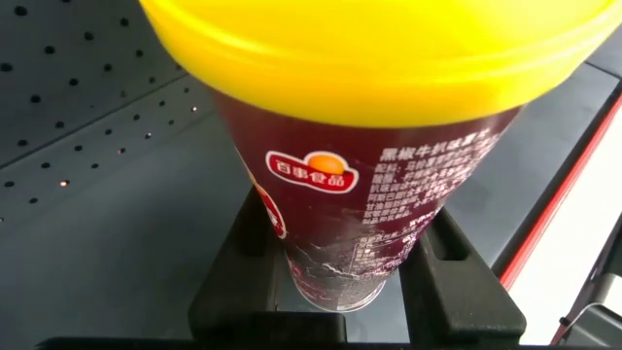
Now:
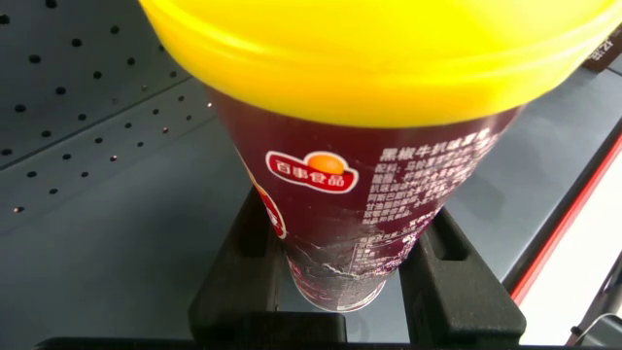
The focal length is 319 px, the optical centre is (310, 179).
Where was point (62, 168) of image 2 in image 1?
[69, 161]
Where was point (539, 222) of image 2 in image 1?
[526, 213]
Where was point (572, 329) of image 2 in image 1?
[561, 319]
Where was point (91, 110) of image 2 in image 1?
[101, 102]
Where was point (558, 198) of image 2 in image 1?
[544, 191]
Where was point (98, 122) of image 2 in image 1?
[106, 113]
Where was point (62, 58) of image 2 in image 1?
[75, 53]
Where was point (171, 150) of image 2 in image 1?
[175, 142]
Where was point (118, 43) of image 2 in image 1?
[126, 38]
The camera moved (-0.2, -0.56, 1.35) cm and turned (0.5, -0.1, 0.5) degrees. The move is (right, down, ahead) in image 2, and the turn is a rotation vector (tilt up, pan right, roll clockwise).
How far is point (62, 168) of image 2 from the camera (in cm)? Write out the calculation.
Match in image 1: (69, 161)
Lens distortion: small
With the camera's turn undone = (69, 161) rotated by (-0.5, 0.1, -0.5) degrees = (70, 166)
Shift in x = 70 - 62 = 8 px, too small to triangulate
Depth by eye ~ 23.8 cm
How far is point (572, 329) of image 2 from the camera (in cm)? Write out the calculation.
Match in image 1: (561, 319)
Lens distortion: small
With the camera's turn undone = (561, 319) rotated by (-0.5, 0.1, -0.5) degrees = (564, 320)
Shift in y = 320 - 329 = -9 px, too small to triangulate
Depth by eye ~ 38.2 cm
